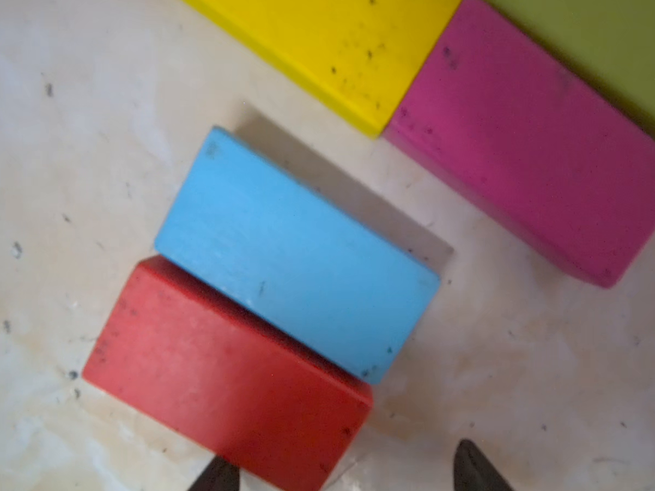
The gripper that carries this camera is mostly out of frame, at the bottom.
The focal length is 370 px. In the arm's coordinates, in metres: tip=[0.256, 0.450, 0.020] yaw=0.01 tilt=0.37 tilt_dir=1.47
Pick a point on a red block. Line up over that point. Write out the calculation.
Red block: pixel (226, 371)
Where the gripper would land: (339, 457)
Offset right in the image ≈ -0.025 m
Offset up in the image ≈ 0.029 m
Image right, in the arm's axes = (cos(yaw), sin(yaw)) = (cos(0.01), sin(0.01)) = (1.000, 0.010)
Image up, in the arm's axes = (-sin(yaw), cos(yaw)) = (-0.010, 1.000)
Move = offset right * image right + offset up * image up = -0.025 * (1.000, 0.010) + 0.029 * (-0.010, 1.000) = (-0.025, 0.029) m
New position = tip + move = (0.256, 0.450) + (-0.025, 0.029) = (0.231, 0.479) m
Distance to move = sqrt((-0.025)^2 + 0.029^2) = 0.038 m
Lined up already (within 0.02 m)? 0.038 >= 0.02, so no
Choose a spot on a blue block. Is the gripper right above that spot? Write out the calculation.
Blue block: pixel (294, 252)
Where the gripper would land: (339, 457)
Offset right in the image ≈ -0.010 m
Offset up in the image ≈ 0.054 m
Image right, in the arm's axes = (cos(yaw), sin(yaw)) = (cos(0.01), sin(0.01)) = (1.000, 0.010)
Image up, in the arm's axes = (-sin(yaw), cos(yaw)) = (-0.010, 1.000)
Move = offset right * image right + offset up * image up = -0.010 * (1.000, 0.010) + 0.054 * (-0.010, 1.000) = (-0.011, 0.054) m
New position = tip + move = (0.256, 0.450) + (-0.011, 0.054) = (0.245, 0.504) m
Distance to move = sqrt((-0.011)^2 + 0.054^2) = 0.055 m
Lined up (within 0.02 m)? 0.055 >= 0.02, so no
